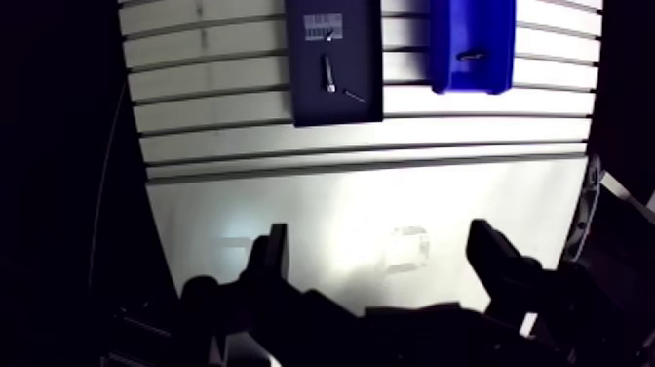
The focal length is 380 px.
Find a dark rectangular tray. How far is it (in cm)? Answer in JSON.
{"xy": [322, 107], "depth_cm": 52.2}
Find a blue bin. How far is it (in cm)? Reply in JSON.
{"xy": [472, 23], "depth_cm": 47.8}
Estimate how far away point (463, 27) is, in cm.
48.1
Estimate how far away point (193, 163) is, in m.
0.555
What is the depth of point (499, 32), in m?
0.446
